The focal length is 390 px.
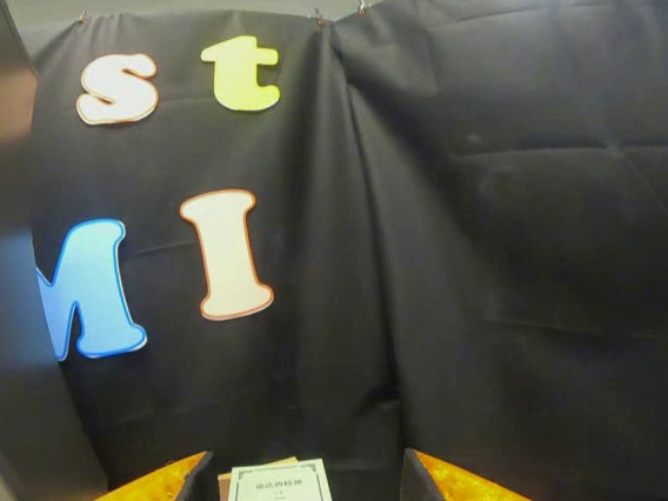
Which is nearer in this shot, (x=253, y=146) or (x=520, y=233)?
(x=520, y=233)

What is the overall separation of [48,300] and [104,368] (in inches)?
7.92

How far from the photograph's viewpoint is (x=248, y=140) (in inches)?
34.53

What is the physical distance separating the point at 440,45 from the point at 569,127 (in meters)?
0.381

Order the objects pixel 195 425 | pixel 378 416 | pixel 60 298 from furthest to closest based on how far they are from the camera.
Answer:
pixel 378 416 > pixel 195 425 > pixel 60 298

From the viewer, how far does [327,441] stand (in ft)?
2.872

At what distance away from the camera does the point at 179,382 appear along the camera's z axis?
2.378 ft

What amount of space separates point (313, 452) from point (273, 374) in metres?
0.289

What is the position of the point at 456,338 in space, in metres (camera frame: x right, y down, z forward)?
(0.264, 0.203, 0.749)

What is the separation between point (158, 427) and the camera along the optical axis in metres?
0.685

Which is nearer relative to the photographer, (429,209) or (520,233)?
(520,233)

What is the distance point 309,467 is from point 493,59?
3.185 feet

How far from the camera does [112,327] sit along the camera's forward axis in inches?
25.68

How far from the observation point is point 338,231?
2.935 feet

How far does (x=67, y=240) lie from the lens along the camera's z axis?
2.027 feet

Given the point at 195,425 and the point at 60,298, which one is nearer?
the point at 60,298

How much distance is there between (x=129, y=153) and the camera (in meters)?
0.717

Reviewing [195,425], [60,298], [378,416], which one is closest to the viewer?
[60,298]

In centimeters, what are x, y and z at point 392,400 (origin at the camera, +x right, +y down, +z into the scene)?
(15.1, 41.8, 85.9)

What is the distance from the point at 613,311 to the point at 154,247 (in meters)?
0.907

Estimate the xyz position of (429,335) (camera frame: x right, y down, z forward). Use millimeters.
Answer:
(209, 203, 773)

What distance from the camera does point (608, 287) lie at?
0.537m

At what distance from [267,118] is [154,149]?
0.303 meters
